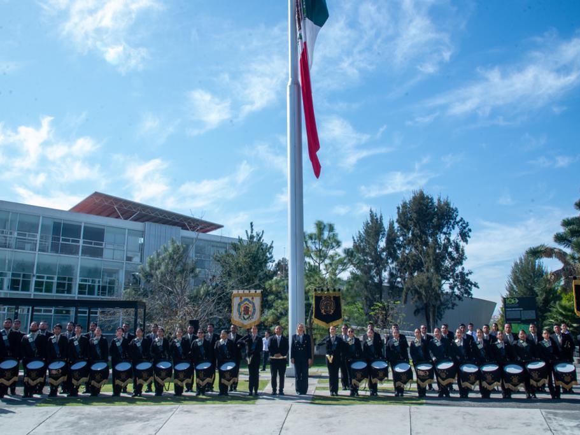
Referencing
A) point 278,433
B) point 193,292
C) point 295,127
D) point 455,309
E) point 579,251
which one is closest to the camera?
point 278,433

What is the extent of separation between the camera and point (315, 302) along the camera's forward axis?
51.7 feet

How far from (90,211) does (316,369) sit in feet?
108

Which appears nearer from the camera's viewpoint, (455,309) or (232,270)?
(232,270)

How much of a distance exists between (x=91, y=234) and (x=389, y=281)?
115ft

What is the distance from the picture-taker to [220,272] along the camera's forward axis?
114ft

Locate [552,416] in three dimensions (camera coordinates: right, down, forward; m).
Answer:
(5.26, 3.97, 10.00)

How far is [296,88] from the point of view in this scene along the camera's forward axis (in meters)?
18.5

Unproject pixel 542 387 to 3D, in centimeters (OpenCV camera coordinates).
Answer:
(630, 424, 1247)

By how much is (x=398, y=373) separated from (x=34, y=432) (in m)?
8.45

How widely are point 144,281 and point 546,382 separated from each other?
2616cm

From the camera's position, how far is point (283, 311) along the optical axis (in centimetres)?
2890

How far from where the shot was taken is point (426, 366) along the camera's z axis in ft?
42.1

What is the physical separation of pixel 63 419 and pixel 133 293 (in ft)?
77.5

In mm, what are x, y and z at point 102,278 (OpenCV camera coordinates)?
(-14978, 4873, 39544)

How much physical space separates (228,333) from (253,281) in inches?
738

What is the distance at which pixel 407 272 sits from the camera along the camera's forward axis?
192ft

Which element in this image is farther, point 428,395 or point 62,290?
point 62,290

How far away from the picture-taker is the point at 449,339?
13488 mm

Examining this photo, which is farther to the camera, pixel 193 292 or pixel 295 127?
pixel 193 292

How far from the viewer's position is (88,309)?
779 inches

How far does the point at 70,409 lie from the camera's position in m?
11.2

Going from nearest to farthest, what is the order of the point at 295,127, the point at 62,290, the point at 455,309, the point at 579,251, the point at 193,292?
the point at 295,127 → the point at 579,251 → the point at 193,292 → the point at 62,290 → the point at 455,309
